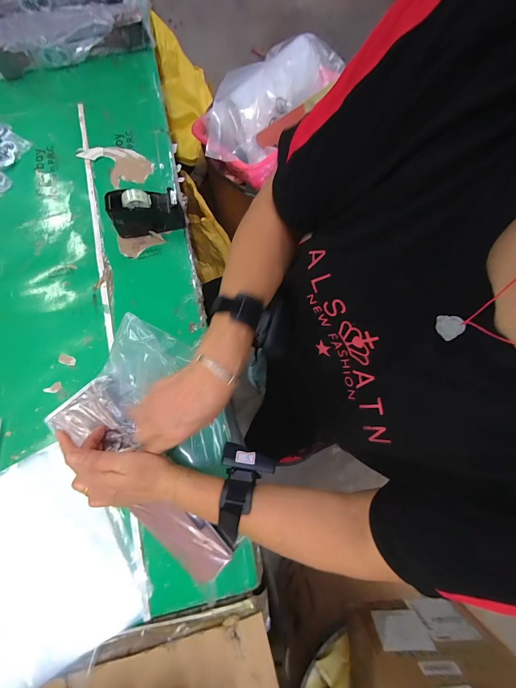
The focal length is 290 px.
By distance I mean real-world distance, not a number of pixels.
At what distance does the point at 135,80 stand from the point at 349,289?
0.612 m

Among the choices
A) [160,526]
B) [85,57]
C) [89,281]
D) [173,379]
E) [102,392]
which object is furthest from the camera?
[85,57]

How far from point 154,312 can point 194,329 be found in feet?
0.245

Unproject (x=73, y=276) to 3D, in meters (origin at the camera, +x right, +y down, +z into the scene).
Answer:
(-0.309, -0.113, 0.492)

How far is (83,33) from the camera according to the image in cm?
53.6

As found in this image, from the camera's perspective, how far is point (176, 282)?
19.69 inches

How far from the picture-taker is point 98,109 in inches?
22.26

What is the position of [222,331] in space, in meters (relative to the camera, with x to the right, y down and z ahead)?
(-0.041, -0.014, 0.332)

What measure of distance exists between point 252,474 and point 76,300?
39.4 centimetres

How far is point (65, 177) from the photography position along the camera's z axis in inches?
20.88

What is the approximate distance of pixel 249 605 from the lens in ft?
1.306

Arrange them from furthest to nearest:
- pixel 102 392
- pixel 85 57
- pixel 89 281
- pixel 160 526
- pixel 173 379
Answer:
1. pixel 85 57
2. pixel 89 281
3. pixel 102 392
4. pixel 160 526
5. pixel 173 379

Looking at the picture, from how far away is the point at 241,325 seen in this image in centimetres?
33.3

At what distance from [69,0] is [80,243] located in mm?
455

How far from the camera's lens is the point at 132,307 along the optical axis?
0.485 meters

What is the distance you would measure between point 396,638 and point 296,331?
0.495m

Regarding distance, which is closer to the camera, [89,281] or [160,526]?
[160,526]

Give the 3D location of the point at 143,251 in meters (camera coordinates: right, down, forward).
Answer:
(-0.198, -0.160, 0.509)

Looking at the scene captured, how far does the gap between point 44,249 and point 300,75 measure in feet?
2.266

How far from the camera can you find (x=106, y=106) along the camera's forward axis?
0.571 meters

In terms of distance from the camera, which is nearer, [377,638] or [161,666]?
[161,666]

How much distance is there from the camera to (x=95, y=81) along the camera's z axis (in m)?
0.574
